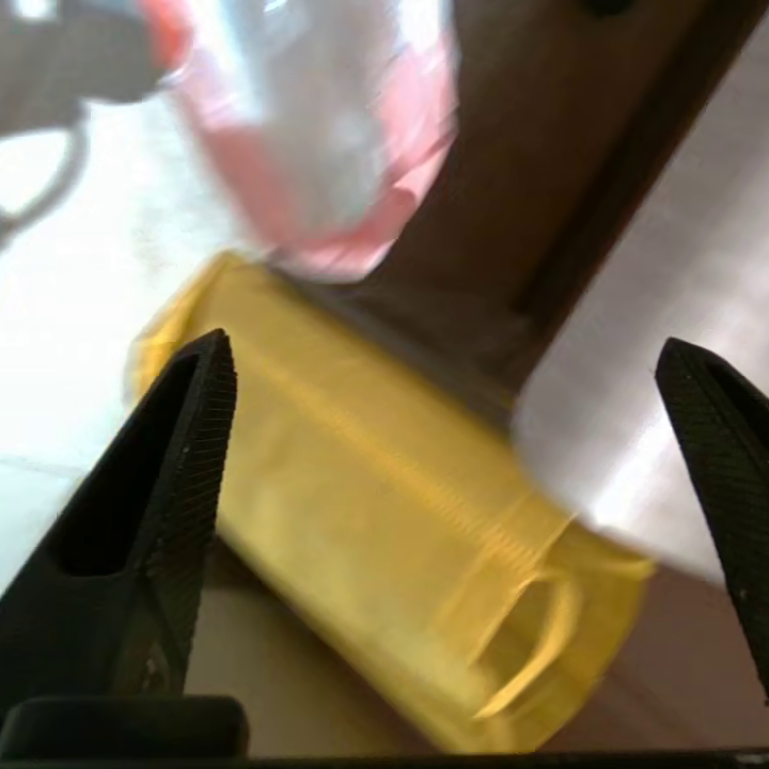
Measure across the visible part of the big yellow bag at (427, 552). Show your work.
Real size ≈ 44.9 cm
Endpoints: (155, 317), (591, 693)
Apparent size = √((591 − 155)² + (693 − 317)²) = 576 px
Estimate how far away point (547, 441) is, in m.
0.302
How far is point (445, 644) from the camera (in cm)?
32.5
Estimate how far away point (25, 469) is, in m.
0.544
